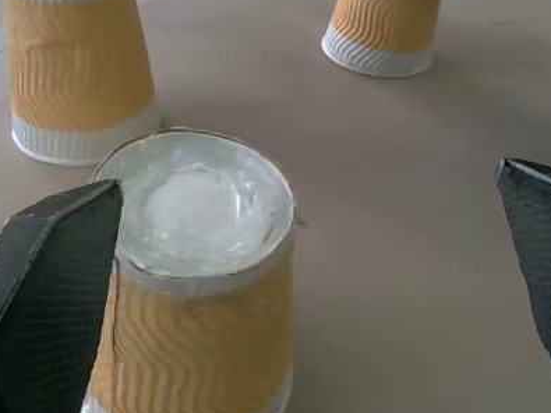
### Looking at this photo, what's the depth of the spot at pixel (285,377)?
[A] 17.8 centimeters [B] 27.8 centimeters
A

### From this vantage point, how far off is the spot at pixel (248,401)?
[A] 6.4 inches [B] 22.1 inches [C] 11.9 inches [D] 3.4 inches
A

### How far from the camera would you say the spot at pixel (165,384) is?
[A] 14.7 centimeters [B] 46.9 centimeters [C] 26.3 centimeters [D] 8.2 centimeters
A

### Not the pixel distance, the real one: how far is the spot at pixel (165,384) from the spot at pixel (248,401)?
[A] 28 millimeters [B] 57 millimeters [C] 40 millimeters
A

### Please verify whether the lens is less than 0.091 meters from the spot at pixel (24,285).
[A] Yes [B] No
A

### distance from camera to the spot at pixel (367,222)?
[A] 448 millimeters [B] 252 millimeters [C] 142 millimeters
B

